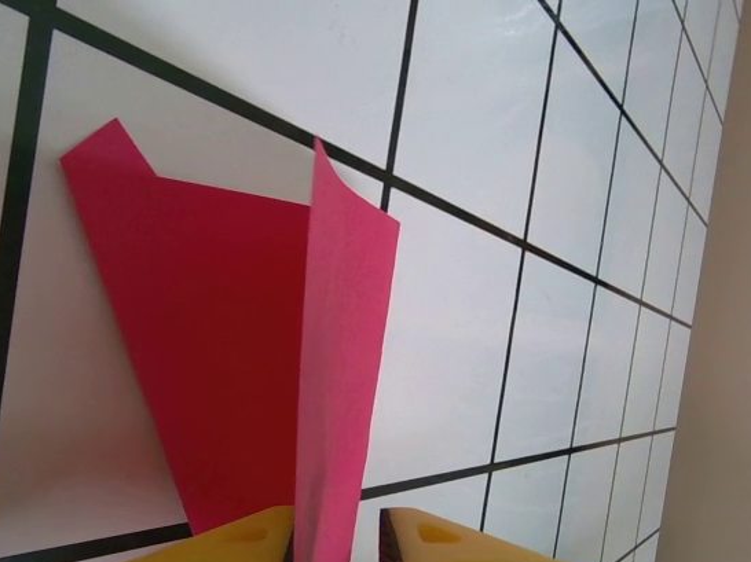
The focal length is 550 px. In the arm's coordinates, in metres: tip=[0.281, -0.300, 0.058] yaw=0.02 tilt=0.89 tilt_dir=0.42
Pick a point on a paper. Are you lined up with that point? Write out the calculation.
Paper: pixel (209, 330)
Spot straight below the gripper: (193, 462)
Gap right in the picture ≈ 0.006 m
Gap up in the picture ≈ 0.031 m
Picture right, in the arm's axes = (cos(yaw), sin(yaw)) = (cos(0.02), sin(0.02)) = (1.000, 0.020)
Picture up, in the arm's axes = (-sin(yaw), cos(yaw)) = (-0.020, 1.000)
Move = gap right · picture right + gap up · picture up = 0.006 · (1.000, 0.020) + 0.031 · (-0.020, 1.000) = (0.005, 0.031) m
Goal = tip + move = (0.281, -0.300) + (0.005, 0.031) = (0.286, -0.269) m
Distance to move = √(0.005² + 0.031²) = 0.031 m
Lined up (within 0.02 m)? 0.031 ≥ 0.02, so no
